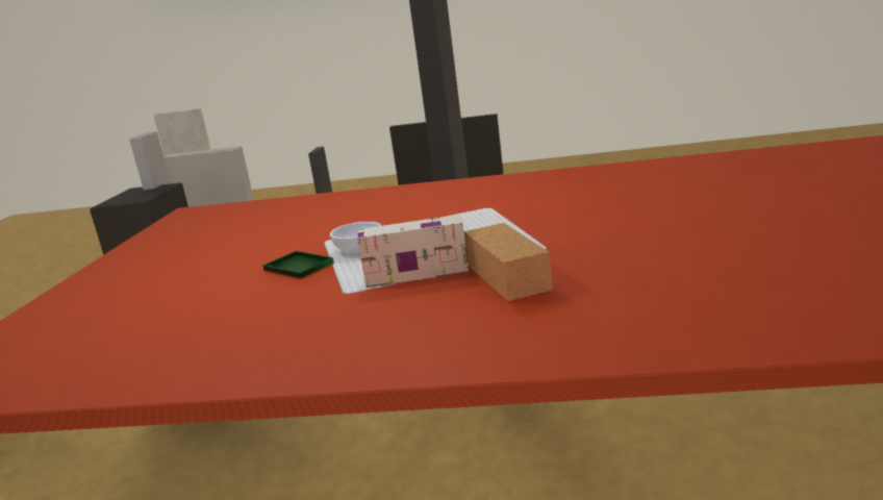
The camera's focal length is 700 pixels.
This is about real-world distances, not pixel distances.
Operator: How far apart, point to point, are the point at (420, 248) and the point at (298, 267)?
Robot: about 25.6 centimeters
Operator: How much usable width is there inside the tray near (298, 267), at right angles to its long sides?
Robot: about 7.0 centimeters
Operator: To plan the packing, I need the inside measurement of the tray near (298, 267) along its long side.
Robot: about 9.6 centimeters
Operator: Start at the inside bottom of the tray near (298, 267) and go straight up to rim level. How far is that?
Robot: about 0.8 centimeters
